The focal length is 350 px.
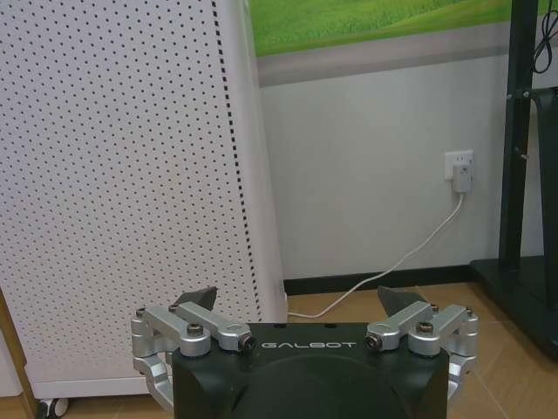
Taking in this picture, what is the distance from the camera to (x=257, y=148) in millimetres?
631

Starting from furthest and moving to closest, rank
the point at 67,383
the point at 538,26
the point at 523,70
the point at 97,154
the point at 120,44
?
the point at 538,26 > the point at 523,70 > the point at 67,383 > the point at 97,154 > the point at 120,44

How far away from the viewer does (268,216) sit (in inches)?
27.79

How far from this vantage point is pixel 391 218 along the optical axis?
3.536 ft

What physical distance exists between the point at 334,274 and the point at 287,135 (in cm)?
47.7

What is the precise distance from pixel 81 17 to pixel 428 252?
106.1 cm

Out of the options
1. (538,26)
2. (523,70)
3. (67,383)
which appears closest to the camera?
(67,383)

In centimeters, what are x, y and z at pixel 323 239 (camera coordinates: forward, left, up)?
(111.2, -13.7, -8.6)

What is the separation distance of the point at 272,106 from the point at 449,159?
0.546 metres

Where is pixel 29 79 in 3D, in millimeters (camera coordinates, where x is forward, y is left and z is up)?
(558, 413, 219)

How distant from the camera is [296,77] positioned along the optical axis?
0.984 metres

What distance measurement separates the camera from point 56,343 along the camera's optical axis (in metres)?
0.696

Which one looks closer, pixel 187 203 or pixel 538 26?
pixel 187 203

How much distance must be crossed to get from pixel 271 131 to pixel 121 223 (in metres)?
0.554

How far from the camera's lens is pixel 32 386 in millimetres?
731

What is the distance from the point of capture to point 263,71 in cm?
98.3

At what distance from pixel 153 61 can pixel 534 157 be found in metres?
1.055

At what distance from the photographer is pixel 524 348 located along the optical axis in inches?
31.05

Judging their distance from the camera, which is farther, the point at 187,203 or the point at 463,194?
the point at 463,194

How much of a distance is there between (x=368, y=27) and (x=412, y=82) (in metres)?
0.196

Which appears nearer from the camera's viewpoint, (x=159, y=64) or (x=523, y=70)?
(x=159, y=64)

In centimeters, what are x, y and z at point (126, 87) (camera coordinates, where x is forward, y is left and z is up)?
(55.1, 24.8, 20.2)

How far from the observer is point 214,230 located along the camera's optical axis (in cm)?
60.7
